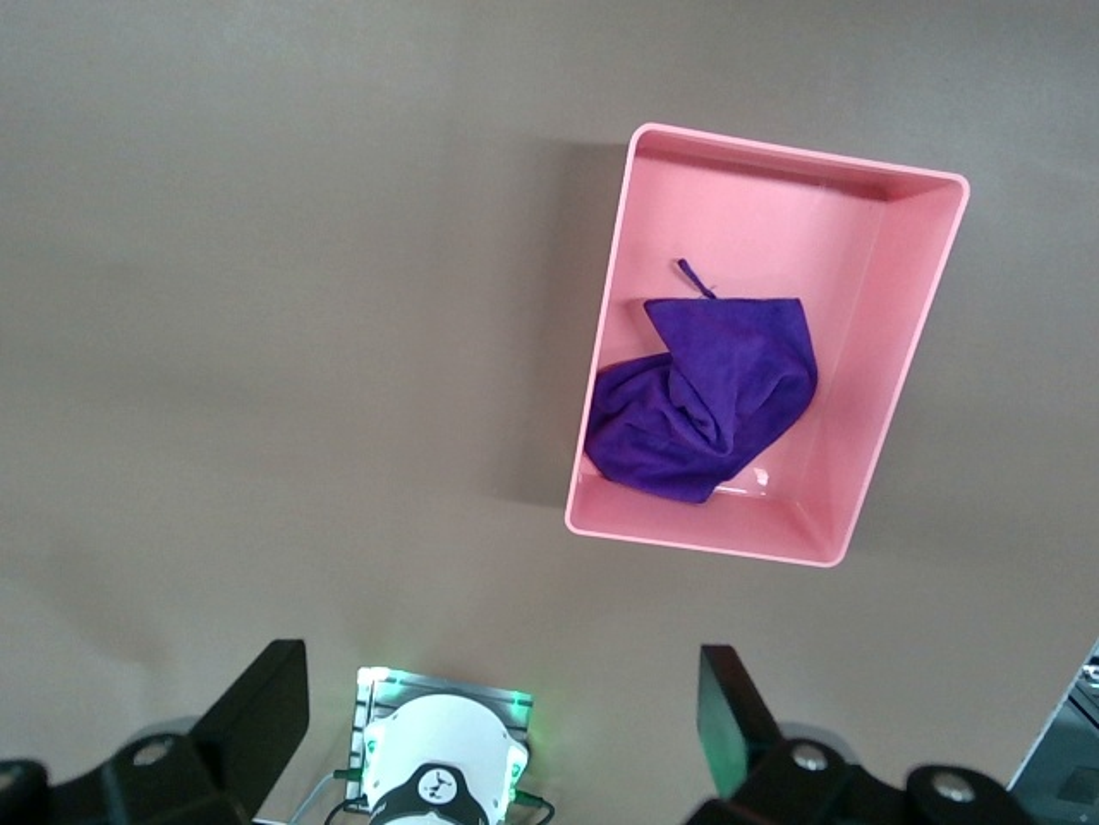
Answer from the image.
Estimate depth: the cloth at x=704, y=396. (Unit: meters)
0.552 m from the camera.
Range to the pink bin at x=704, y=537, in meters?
It's 0.573 m away.
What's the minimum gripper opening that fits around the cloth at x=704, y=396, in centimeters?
Probably around 19.0 cm.
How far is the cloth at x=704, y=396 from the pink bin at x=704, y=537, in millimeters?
Around 123 mm.
